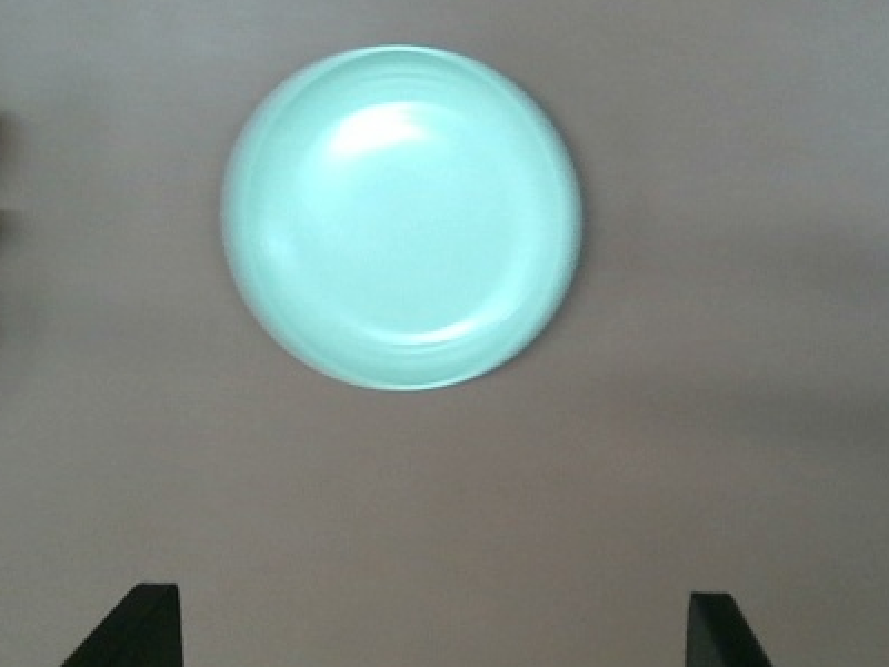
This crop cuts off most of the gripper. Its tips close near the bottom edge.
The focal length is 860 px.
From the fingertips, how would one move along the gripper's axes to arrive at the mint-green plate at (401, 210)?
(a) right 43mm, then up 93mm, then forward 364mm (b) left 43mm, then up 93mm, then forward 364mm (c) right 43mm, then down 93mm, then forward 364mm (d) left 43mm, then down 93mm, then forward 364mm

(b)

